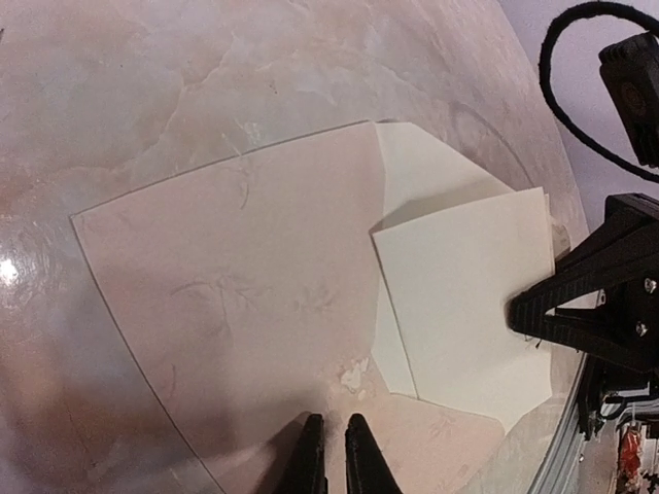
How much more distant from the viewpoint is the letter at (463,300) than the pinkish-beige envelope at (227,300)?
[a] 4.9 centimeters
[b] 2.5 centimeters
[a]
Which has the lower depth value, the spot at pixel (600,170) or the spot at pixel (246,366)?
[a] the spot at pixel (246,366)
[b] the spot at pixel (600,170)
[a]
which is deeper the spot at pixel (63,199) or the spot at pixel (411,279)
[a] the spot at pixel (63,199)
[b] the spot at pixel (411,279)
[b]
